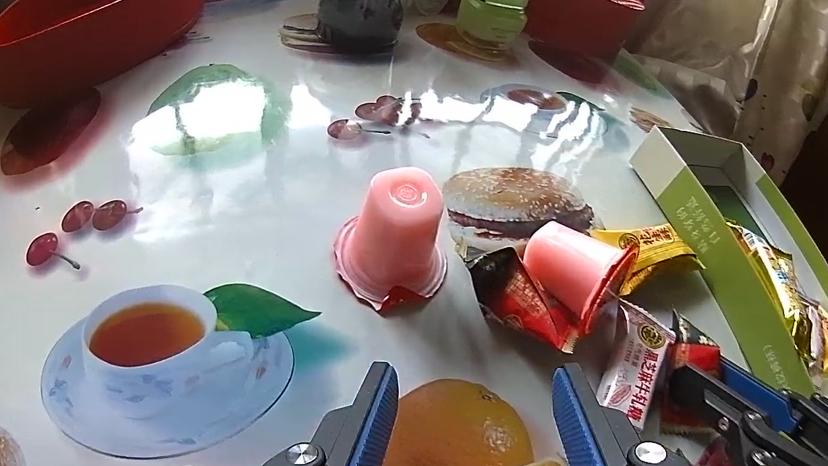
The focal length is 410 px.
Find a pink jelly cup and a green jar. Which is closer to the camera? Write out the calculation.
Pink jelly cup: pixel (382, 249), depth ≈ 14.7 cm
Green jar: pixel (491, 17), depth ≈ 30.2 cm
Compare the depths: 14.7 < 30.2
Answer: pink jelly cup
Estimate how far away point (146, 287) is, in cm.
12.7
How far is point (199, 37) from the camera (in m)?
0.23
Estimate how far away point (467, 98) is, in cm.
26.3
